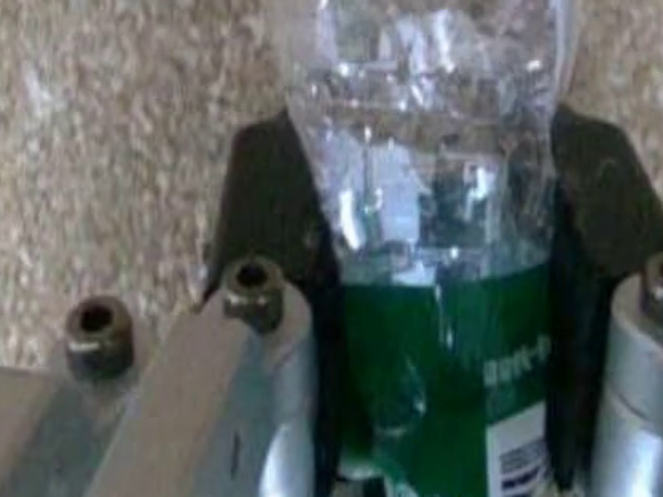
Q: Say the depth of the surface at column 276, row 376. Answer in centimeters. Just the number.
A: 9.0
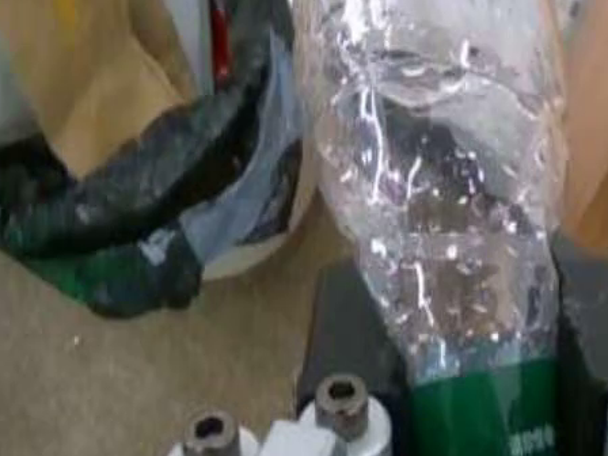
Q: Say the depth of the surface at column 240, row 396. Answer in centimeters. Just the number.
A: 58.4
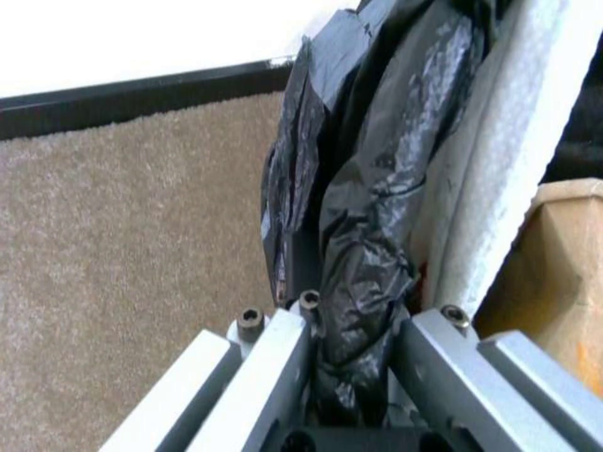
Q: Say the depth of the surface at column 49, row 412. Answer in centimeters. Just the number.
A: 32.4
